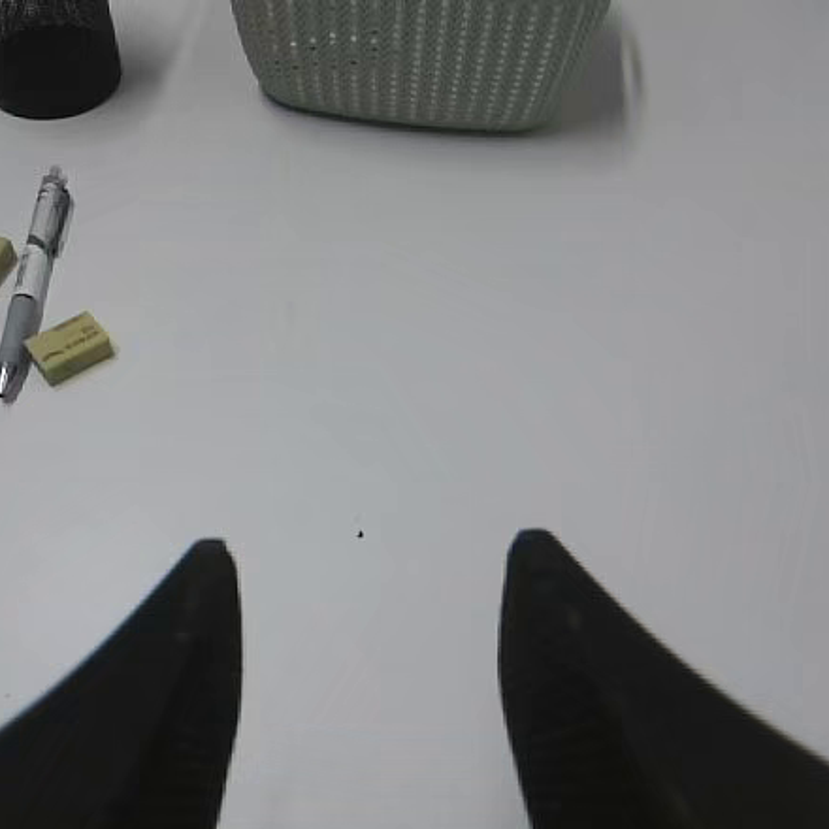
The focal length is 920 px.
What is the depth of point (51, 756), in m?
0.072
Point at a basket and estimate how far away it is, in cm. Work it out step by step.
Location: (445, 65)
Edge pixels: (251, 65), (573, 65)
Span in the image = 573 - 251 = 322 px
True span: about 16.9 cm
Depth = focal length * true span / span in the image = 920 * 16.9 / 322 = 48.3 cm
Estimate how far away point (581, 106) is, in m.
0.532
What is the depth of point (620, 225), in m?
0.477
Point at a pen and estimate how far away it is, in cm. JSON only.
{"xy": [51, 215], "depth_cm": 45.5}
